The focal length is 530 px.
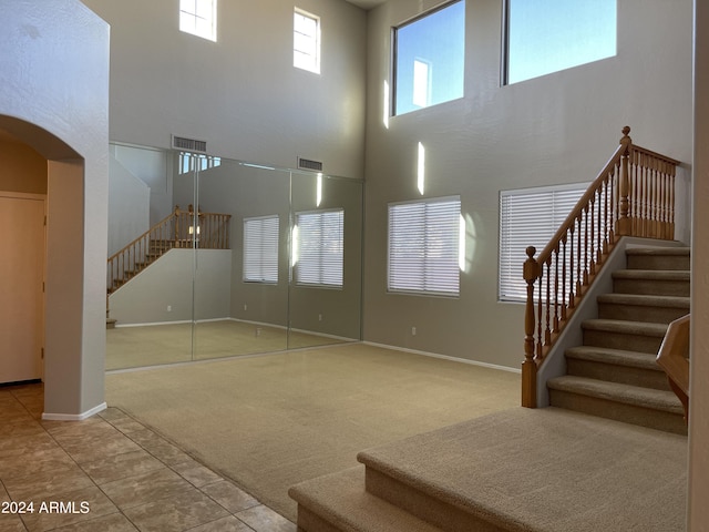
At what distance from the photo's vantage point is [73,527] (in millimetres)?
2646

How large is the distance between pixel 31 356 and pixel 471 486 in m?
5.11

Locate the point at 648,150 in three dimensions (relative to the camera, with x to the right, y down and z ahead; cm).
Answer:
(295, -116, 528)

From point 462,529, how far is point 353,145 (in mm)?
6997

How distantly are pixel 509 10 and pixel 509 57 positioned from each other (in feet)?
1.94

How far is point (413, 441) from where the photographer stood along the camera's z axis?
3.05 metres

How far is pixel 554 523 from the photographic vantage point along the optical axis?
207cm

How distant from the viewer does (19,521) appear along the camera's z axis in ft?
8.89

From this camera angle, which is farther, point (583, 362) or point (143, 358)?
point (143, 358)

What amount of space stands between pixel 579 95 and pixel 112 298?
19.1ft

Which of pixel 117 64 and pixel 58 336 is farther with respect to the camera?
pixel 117 64

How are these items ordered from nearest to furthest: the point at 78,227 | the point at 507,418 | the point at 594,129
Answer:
the point at 507,418
the point at 78,227
the point at 594,129

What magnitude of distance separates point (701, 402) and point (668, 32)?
576cm

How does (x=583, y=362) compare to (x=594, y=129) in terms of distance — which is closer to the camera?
(x=583, y=362)

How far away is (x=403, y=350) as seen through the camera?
8.01 meters

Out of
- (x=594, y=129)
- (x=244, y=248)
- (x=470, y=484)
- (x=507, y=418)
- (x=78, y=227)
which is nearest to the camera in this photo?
(x=470, y=484)

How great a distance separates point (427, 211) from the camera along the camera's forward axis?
25.4ft

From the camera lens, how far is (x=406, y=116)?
26.3ft

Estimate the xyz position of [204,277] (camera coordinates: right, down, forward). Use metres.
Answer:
(-1.97, 0.15, 6.91)

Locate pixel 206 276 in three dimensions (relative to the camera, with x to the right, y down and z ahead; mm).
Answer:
(-1950, 139, 6934)

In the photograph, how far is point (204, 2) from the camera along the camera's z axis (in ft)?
22.9

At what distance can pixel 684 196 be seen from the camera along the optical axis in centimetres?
531

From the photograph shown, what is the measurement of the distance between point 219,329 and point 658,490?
225 inches
